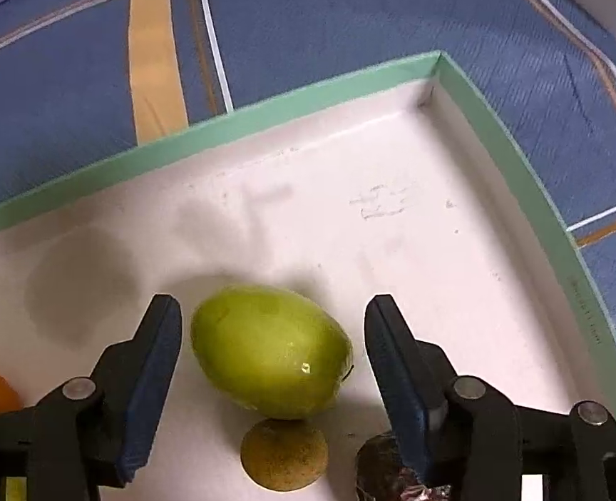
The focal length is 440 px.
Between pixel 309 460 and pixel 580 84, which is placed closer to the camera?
pixel 309 460

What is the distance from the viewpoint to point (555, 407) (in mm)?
137

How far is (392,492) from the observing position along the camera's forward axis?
10.8cm

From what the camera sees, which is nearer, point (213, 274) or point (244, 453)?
point (244, 453)

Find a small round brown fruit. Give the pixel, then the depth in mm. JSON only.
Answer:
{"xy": [285, 452], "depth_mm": 120}

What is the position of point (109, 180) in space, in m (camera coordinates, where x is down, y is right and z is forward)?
(-0.027, -0.079, 0.160)

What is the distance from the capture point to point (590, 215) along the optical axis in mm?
161

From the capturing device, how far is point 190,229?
0.560 ft

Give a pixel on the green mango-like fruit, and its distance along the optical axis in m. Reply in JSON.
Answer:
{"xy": [271, 359], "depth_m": 0.116}

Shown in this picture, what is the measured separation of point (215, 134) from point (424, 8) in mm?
138

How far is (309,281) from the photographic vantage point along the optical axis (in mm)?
161

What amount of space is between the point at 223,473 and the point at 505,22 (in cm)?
25.1

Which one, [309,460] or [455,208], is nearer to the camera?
[309,460]

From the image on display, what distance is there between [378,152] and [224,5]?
0.407 ft

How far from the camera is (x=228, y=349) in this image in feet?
0.388

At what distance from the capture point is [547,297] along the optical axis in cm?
14.6

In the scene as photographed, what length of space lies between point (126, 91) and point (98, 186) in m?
0.064

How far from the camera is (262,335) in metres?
0.118

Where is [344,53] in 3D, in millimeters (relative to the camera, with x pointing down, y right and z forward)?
(-93, 19, 193)
